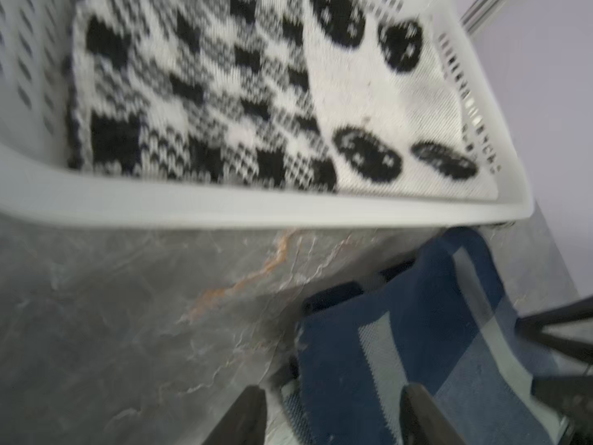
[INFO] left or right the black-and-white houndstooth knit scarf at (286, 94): Left.
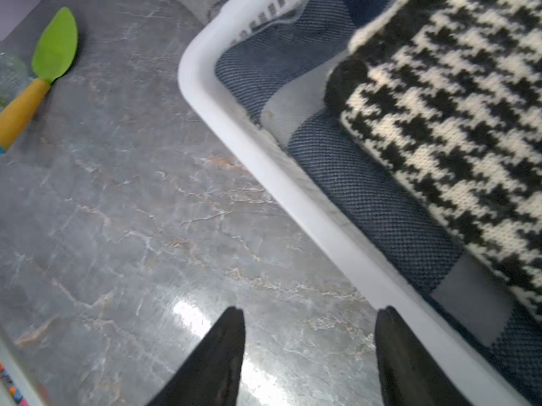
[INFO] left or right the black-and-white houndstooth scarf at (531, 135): Right.
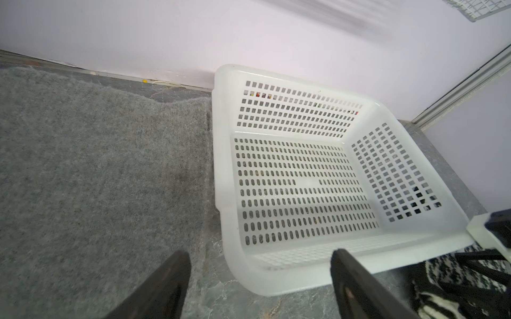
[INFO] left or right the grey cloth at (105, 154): Left.
